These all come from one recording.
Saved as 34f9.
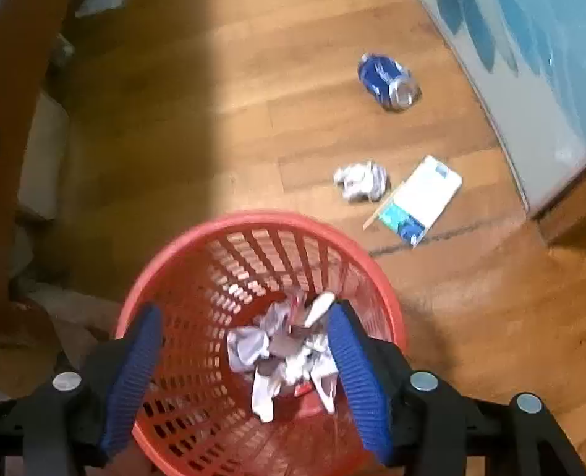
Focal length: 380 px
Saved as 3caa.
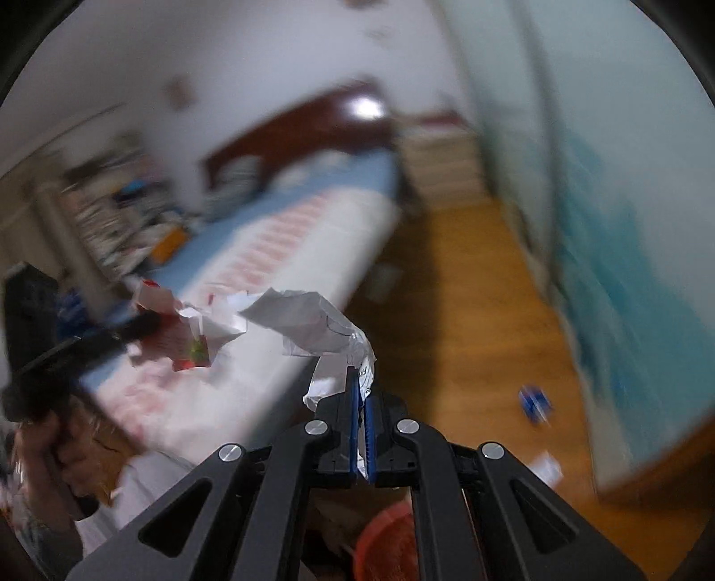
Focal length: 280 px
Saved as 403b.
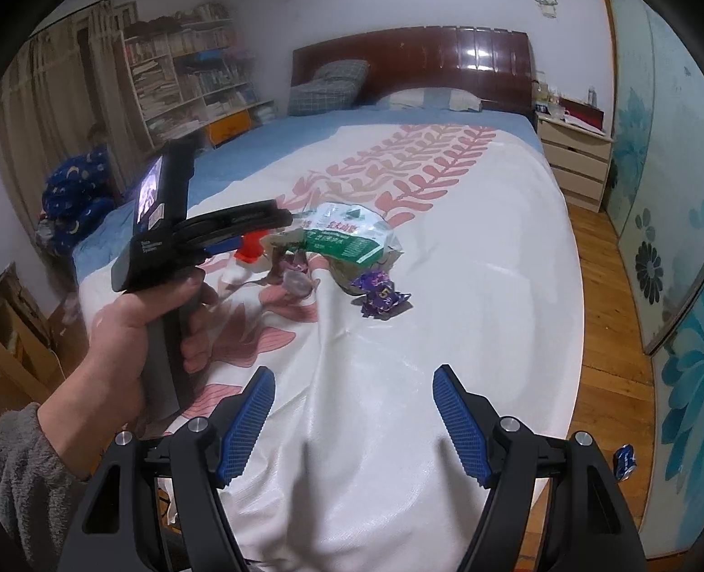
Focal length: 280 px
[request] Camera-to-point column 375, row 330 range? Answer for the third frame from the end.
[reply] 38.0cm
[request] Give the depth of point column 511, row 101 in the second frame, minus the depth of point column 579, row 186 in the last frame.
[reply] -58.2cm
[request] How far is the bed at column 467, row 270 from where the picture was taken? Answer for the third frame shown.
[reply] 27.4cm
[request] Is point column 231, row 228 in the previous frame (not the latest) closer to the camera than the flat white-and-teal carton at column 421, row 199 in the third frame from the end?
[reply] no
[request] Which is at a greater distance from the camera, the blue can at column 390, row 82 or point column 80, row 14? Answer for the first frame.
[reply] point column 80, row 14
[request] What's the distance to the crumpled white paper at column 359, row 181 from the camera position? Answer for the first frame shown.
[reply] 59.0cm
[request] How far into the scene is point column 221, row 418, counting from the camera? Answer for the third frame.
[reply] 7.6cm
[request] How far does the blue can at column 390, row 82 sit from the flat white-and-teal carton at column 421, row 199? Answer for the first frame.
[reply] 21.0cm
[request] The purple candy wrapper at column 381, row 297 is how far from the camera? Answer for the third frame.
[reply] 23.5cm
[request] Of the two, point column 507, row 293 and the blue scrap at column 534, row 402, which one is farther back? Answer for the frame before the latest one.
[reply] point column 507, row 293
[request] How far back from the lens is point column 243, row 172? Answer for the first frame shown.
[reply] 65.4cm
